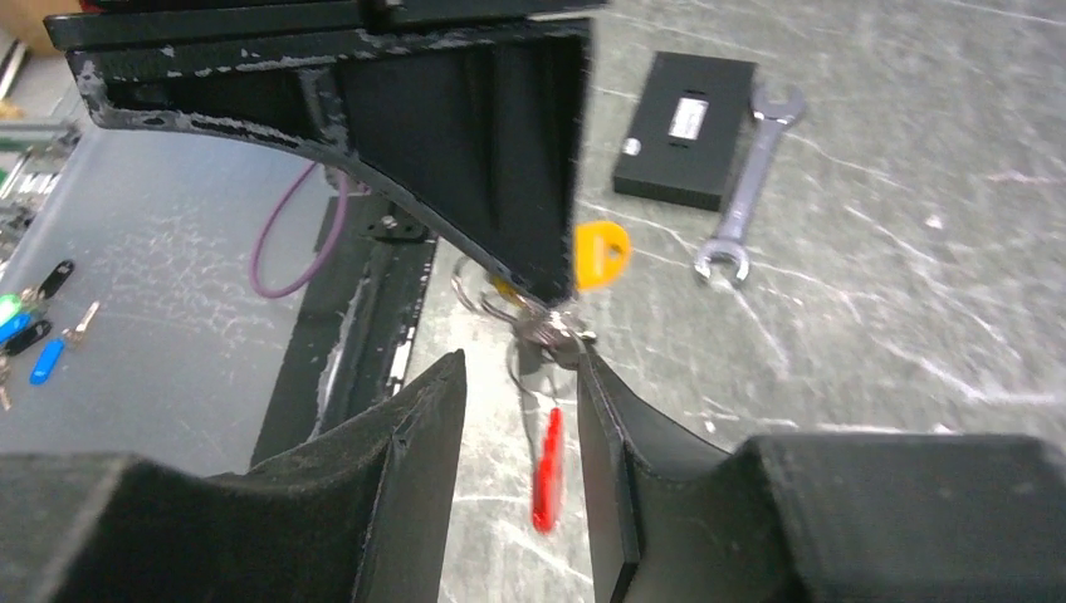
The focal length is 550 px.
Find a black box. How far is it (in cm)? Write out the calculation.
Position in the image: (683, 145)
Endpoints: (633, 117), (745, 139)
Size in pixels = √((745 − 633)² + (139 − 117)²) = 114 px
True size ≈ 10.4 cm
Distance from the camera = focal length × true size ÷ size in pixels = 550 × 10.4 ÷ 114 = 50.2 cm
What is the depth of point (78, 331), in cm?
54.9
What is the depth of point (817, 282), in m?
0.45
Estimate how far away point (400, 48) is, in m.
0.11
